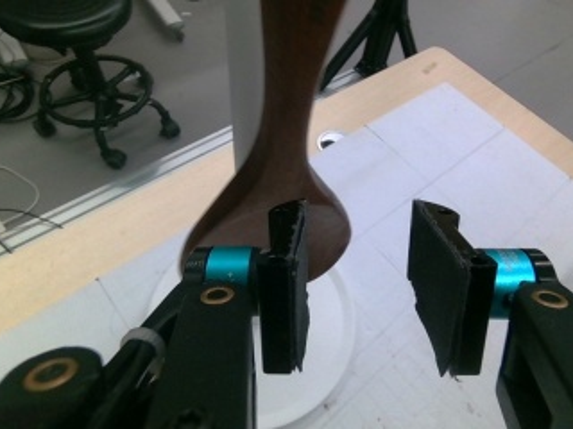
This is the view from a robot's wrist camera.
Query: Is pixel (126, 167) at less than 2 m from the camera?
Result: yes
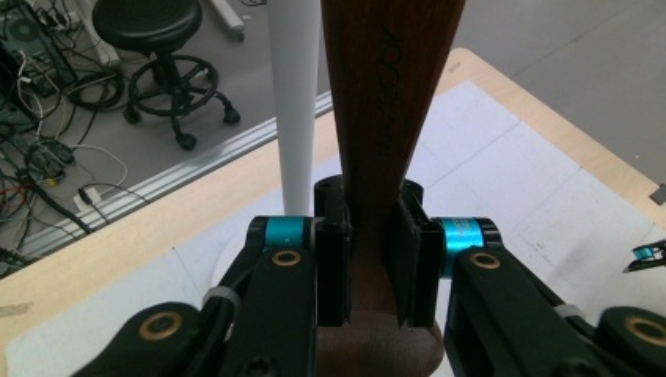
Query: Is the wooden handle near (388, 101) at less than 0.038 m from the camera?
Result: no
